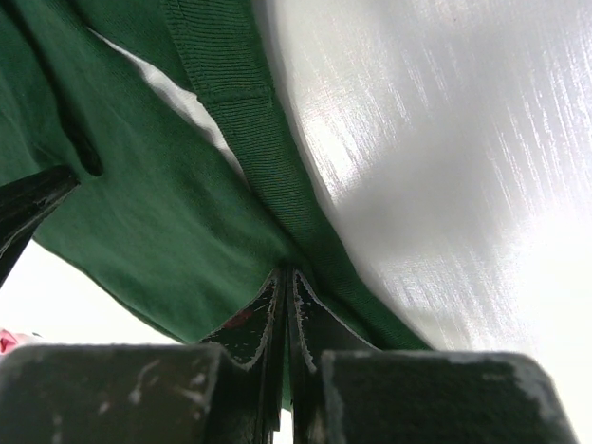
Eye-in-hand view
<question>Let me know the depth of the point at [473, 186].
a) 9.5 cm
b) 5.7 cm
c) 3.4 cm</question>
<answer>a</answer>
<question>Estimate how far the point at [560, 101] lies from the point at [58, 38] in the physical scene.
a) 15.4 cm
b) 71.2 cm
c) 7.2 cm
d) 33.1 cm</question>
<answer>a</answer>
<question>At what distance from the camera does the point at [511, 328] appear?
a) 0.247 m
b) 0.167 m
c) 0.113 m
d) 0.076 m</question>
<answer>c</answer>
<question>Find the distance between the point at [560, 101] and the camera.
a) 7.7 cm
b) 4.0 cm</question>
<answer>a</answer>
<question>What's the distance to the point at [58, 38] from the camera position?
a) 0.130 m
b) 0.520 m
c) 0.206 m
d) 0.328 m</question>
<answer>a</answer>
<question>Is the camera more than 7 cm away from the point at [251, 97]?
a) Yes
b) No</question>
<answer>a</answer>
